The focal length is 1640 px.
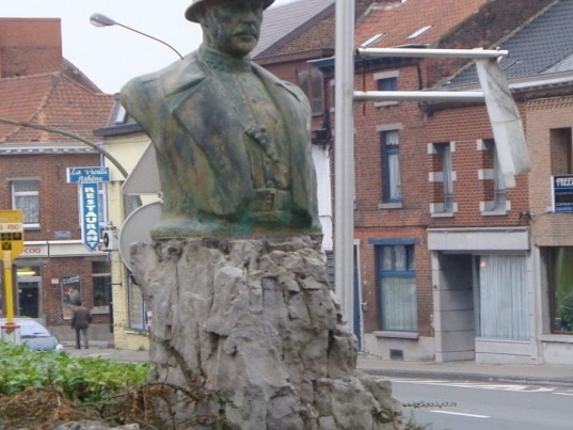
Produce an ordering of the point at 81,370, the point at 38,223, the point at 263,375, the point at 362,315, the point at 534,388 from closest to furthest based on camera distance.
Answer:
the point at 263,375 < the point at 81,370 < the point at 534,388 < the point at 362,315 < the point at 38,223

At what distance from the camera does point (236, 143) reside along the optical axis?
8.67 m

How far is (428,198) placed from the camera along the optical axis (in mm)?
42044

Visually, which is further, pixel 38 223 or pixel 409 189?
pixel 38 223

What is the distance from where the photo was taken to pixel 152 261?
8.71 metres

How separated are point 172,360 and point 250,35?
1800 millimetres

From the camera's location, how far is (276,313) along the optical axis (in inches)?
325

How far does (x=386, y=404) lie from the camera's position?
8.82 m

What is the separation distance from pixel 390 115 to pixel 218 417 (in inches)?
1400

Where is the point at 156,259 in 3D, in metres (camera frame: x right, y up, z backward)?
(-0.69, -0.24, -8.67)

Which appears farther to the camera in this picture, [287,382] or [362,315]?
[362,315]

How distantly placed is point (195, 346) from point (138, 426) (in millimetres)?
549

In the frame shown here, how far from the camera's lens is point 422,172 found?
139ft

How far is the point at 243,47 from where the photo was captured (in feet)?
29.2

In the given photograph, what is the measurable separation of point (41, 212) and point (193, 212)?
2113 inches

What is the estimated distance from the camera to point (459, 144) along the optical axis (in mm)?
41090

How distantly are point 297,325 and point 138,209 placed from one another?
5867mm

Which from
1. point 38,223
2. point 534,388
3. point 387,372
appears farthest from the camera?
point 38,223

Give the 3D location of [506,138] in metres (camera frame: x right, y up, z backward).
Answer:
(2.38, 0.83, -17.99)

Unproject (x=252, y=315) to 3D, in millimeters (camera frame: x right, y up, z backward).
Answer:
(-169, -497, -8161)

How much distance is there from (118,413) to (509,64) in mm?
33840

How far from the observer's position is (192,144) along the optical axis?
8707 mm
